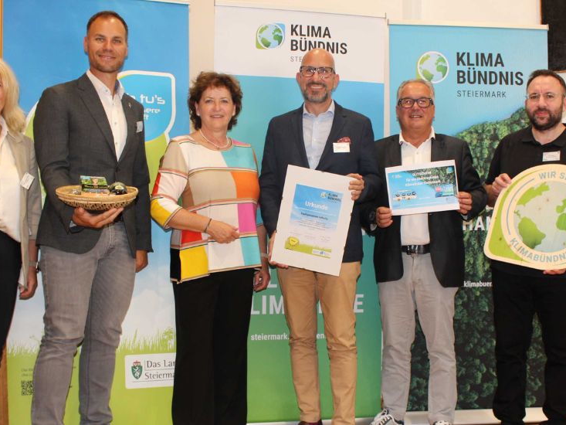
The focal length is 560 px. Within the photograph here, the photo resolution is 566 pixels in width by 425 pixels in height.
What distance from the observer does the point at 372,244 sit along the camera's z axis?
373 centimetres

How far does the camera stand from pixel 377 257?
3297 mm

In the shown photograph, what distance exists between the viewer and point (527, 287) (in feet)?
10.5

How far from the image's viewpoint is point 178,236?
2787 millimetres

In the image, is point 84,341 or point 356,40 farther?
point 356,40

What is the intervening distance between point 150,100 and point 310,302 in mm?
1546

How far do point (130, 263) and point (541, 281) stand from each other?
7.25 ft

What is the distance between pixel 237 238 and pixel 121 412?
4.58ft

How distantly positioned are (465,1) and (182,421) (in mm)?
3599

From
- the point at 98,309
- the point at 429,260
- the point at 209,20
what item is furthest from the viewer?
the point at 209,20

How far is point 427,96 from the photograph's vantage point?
3.28 meters

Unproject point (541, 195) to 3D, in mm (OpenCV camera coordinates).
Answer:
(1391, -89, 3094)

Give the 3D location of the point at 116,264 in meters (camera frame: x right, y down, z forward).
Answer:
(-0.81, 0.25, 2.69)

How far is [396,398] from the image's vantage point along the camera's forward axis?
329 cm

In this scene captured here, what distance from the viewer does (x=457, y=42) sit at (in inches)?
151

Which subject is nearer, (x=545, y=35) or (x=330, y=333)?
(x=330, y=333)

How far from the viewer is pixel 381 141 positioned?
3420 mm

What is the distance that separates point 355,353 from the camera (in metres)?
3.14

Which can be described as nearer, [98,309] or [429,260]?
[98,309]

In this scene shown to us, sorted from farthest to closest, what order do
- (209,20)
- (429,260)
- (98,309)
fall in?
(209,20)
(429,260)
(98,309)

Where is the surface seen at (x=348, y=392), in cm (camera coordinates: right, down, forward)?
(36, 99, 310)

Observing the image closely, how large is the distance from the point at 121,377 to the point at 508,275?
2.32 metres

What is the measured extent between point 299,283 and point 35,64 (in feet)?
6.55
